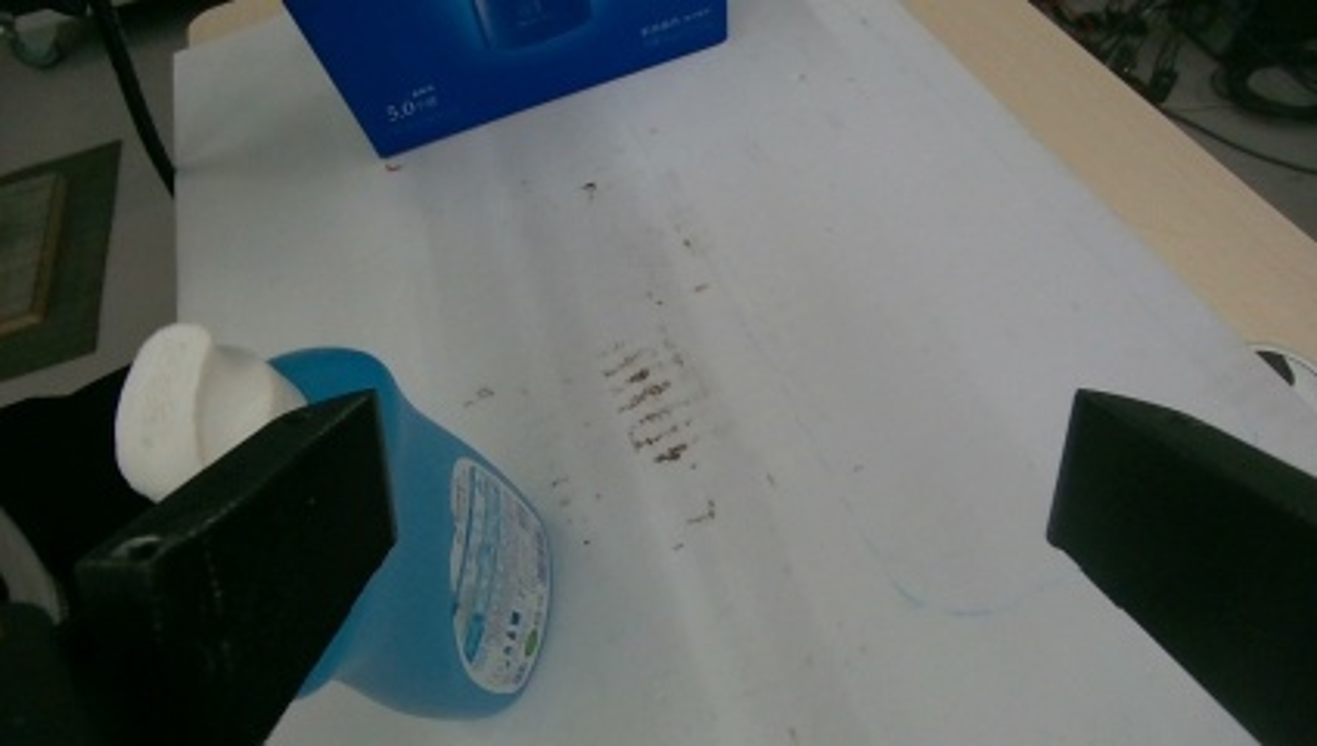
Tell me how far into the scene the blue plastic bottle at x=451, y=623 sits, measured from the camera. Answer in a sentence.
It's 204 millimetres away.
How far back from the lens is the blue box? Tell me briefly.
Around 398 millimetres.
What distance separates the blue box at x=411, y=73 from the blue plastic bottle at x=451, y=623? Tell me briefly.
~330 millimetres
